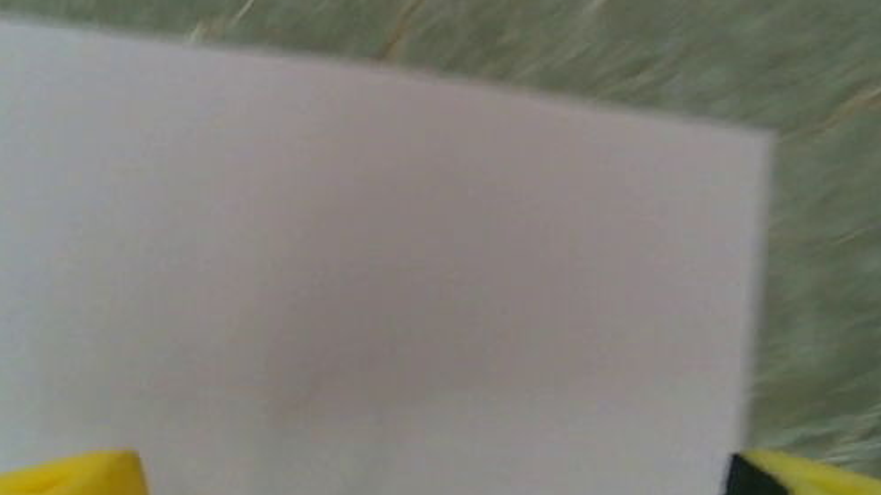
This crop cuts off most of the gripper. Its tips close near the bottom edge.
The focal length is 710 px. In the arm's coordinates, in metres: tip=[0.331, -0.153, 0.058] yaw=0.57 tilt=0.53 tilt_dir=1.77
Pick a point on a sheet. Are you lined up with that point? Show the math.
Sheet: pixel (392, 338)
Going straight down, the gripper lands at: (379, 415)
Gap right in the image: about 0.003 m
Gap up in the image: about 0.015 m
Image right, in the arm's axes = (cos(yaw), sin(yaw)) = (cos(0.57), sin(0.57)) = (0.842, 0.540)
Image up, in the arm's axes = (-sin(yaw), cos(yaw)) = (-0.540, 0.842)
Move = gap right * image right + gap up * image up = 0.003 * (0.842, 0.540) + 0.015 * (-0.540, 0.842) = (-0.006, 0.014) m
Target = tip + move = (0.331, -0.153) + (-0.006, 0.014) = (0.325, -0.139) m
Distance to move = sqrt((-0.006)^2 + 0.014^2) = 0.015 m
Lined up (within 0.02 m)? 0.015 < 0.02, so yes
